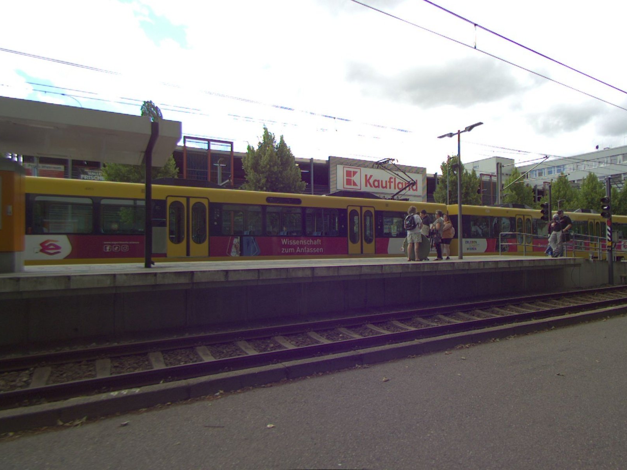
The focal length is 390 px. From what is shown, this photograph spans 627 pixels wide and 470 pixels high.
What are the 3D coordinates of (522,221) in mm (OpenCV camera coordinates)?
(12115, -781, 21849)

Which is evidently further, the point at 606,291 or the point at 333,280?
the point at 606,291

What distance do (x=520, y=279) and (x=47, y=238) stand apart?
14956mm

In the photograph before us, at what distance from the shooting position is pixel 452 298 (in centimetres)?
1045

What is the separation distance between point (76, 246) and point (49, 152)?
14.6 feet

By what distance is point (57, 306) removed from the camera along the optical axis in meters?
6.46

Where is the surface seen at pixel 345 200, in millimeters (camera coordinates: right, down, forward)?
(1398, -1445, 16613)

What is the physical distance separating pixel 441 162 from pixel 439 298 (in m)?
37.9

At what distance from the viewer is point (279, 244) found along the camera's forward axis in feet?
50.0

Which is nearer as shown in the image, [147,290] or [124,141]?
[147,290]

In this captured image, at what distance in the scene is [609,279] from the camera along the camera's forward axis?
1476 centimetres

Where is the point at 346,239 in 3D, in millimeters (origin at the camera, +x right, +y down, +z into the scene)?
(1441, 165, 16542)

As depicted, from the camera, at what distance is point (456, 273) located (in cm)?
1102

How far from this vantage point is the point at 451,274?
10936mm

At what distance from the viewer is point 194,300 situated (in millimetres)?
7506

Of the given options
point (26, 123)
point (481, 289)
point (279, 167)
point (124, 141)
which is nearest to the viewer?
point (26, 123)

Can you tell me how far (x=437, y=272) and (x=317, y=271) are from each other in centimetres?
424

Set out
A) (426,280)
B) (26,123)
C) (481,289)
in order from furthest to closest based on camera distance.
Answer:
(481,289), (426,280), (26,123)

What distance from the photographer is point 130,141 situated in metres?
7.81

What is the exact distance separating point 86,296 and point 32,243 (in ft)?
22.6

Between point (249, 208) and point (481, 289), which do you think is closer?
point (481, 289)

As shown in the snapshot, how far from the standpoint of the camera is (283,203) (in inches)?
601

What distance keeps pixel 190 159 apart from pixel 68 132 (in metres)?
33.4
